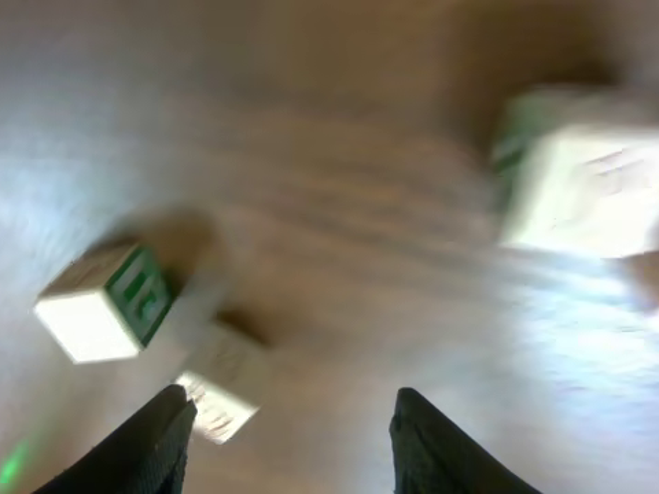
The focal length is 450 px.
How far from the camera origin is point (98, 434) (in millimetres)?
241

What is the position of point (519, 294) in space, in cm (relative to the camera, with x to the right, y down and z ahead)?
(6.3, 1.6, 15.5)

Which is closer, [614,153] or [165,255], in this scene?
[614,153]

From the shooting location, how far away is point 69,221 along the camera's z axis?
0.530ft

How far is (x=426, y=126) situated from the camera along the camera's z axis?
12.8cm

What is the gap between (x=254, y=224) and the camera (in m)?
0.153

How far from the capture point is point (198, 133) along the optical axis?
137mm

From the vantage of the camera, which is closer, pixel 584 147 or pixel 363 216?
pixel 584 147

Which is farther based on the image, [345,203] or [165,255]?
[165,255]

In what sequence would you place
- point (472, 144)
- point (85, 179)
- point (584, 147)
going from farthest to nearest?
point (85, 179), point (472, 144), point (584, 147)

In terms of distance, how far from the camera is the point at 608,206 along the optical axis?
4.08 inches

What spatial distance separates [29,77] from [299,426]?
179 millimetres

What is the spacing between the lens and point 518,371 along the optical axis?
17.4cm

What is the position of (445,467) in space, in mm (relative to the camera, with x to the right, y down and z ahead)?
(17, 32, 66)

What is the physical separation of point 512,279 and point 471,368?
44 millimetres

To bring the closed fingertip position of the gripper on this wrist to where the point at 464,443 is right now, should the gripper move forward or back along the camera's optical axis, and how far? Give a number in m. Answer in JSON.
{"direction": "back", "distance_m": 0.024}

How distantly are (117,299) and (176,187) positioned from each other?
4.3 cm

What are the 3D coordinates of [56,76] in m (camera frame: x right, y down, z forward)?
(-0.085, -0.054, 0.131)

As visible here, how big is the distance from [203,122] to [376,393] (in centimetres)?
12.9

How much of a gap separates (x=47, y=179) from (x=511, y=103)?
6.06 inches

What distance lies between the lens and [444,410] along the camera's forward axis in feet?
0.629

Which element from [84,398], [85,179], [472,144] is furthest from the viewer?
[84,398]

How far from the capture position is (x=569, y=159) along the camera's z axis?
0.099m

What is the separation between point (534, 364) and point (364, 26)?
132mm

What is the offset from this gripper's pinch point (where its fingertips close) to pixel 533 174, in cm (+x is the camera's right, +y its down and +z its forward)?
(5.3, -5.0, 0.7)

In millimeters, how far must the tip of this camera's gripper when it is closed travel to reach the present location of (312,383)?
102

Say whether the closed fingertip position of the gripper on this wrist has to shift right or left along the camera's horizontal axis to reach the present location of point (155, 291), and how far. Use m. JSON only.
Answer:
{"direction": "left", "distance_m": 0.057}
